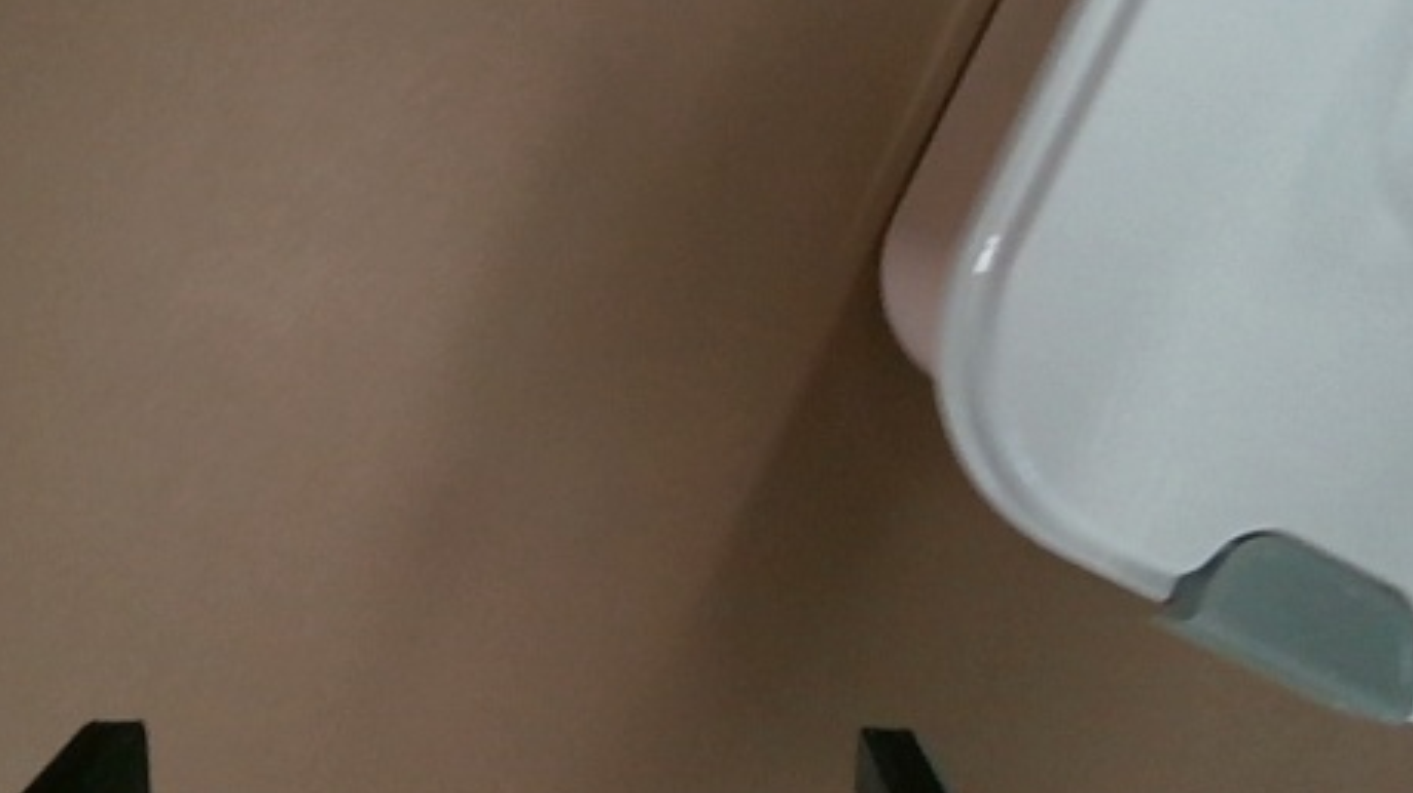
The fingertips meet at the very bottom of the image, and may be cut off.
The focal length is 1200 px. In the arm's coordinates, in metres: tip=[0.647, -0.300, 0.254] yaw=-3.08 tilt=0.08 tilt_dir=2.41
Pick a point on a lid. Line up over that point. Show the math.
Lid: pixel (1257, 307)
Going straight down, the gripper lands at: (510, 406)
Gap right in the picture ≈ 0.174 m
Gap up in the picture ≈ 0.041 m
Picture right, in the arm's axes = (cos(yaw), sin(yaw)) = (cos(-3.08), sin(-3.08)) = (-0.998, -0.062)
Picture up, in the arm's axes = (-sin(yaw), cos(yaw)) = (0.062, -0.998)
Move = gap right · picture right + gap up · picture up = 0.174 · (-0.998, -0.062) + 0.041 · (0.062, -0.998) = (-0.171, -0.052) m
Target = tip + move = (0.647, -0.300) + (-0.171, -0.052) = (0.476, -0.352) m
Distance to move = √((-0.171)² + (-0.052)²) = 0.179 m
Lined up already (within 0.02 m)? 0.179 ≥ 0.02, so no
